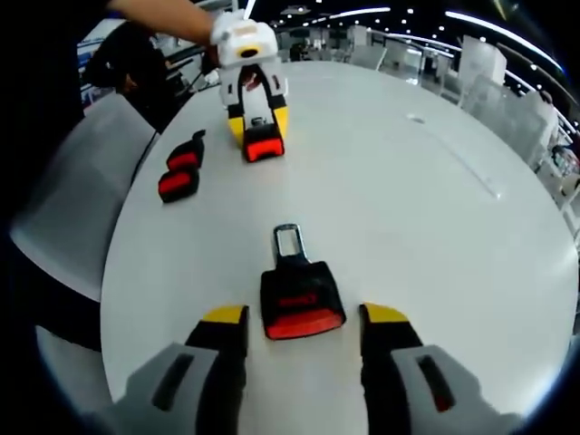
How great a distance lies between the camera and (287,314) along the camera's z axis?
9.6 cm

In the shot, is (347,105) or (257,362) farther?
(347,105)

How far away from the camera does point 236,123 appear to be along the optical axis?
0.23m

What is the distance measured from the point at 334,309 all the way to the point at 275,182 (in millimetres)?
152

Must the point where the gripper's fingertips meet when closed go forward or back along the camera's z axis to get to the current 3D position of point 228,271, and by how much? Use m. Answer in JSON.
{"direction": "forward", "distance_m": 0.022}

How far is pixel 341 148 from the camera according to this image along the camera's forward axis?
0.25 metres

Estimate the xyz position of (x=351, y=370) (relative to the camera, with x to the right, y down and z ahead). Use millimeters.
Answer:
(37, 100, 97)

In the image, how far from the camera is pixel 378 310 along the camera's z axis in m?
0.09

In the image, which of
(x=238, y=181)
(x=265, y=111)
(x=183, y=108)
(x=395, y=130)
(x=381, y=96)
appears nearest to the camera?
(x=238, y=181)

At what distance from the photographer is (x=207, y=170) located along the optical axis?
236mm

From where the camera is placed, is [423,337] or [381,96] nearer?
[423,337]

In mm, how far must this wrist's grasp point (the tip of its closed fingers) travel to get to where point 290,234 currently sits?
66

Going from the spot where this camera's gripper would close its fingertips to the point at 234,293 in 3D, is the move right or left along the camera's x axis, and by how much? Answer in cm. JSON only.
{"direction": "left", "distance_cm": 5.3}

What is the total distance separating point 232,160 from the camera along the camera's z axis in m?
0.24

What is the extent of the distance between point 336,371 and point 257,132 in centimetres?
26.7

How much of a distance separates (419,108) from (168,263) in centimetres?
67.6

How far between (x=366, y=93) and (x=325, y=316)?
605 mm

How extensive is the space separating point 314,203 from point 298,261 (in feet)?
0.23

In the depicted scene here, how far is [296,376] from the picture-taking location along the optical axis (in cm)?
9.8

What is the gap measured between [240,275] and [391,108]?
49.8cm

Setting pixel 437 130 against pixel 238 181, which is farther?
pixel 437 130

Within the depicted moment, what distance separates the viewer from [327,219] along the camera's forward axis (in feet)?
0.57

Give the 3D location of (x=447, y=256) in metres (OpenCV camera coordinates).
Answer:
(0.145, 0.033, 0.142)

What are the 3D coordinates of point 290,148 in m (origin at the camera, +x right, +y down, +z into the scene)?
(-0.009, -0.103, 0.253)

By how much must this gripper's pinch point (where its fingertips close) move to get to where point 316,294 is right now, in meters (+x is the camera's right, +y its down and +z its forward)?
(0.007, -0.021, -0.023)

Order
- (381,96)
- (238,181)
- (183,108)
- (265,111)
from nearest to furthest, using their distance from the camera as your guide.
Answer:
(238,181) → (265,111) → (381,96) → (183,108)

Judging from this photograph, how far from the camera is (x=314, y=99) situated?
1.330 feet
